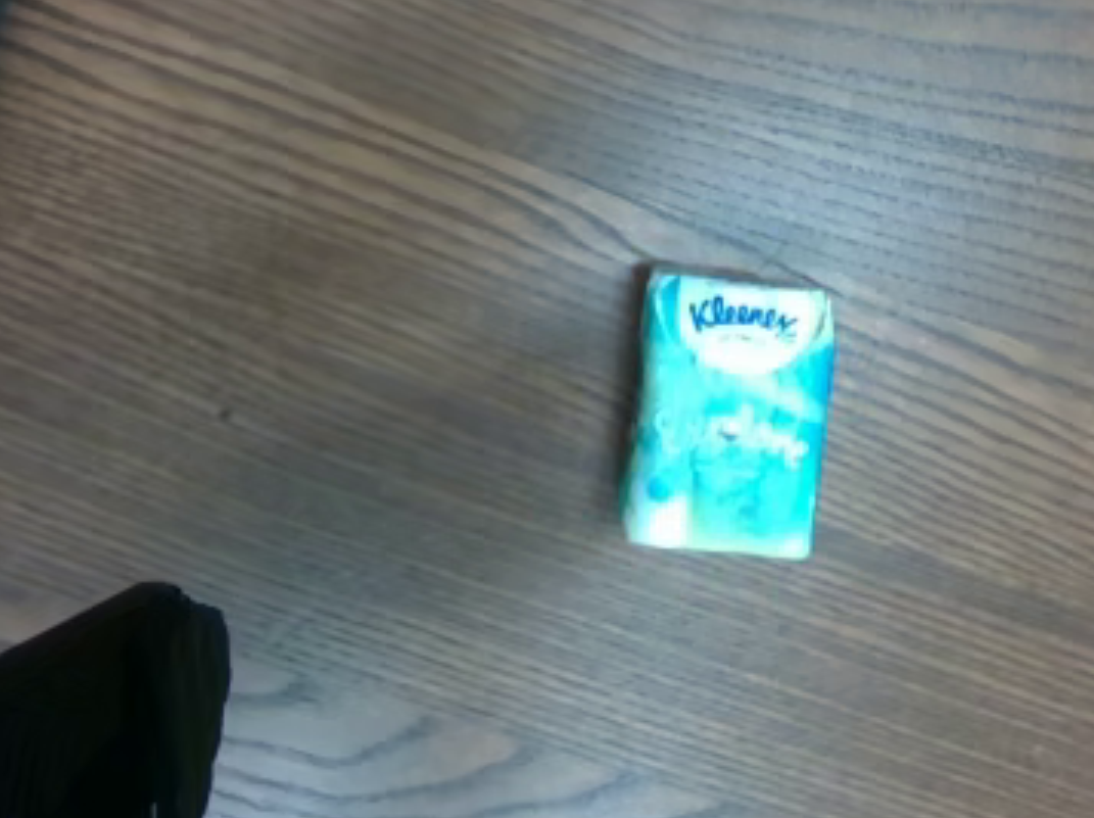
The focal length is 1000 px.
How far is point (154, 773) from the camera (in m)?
0.088
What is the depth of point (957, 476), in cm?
30.8
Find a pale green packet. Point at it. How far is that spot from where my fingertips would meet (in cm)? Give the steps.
Where the fingertips would meet: pixel (674, 643), depth ≈ 9.5 cm
Pale green packet: pixel (724, 470), depth ≈ 26.9 cm
Forward = object depth - fingertip depth = 26.9 - 9.5 = 17.4 cm
Right of the fingertips ≈ 1.2 cm
Down from the fingertips ≈ 1.5 cm
Straight-line distance = √(forward² + right² + down²) = √(17.4² + 1.2² + 1.5²) = 17.5 cm
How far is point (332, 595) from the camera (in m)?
0.286
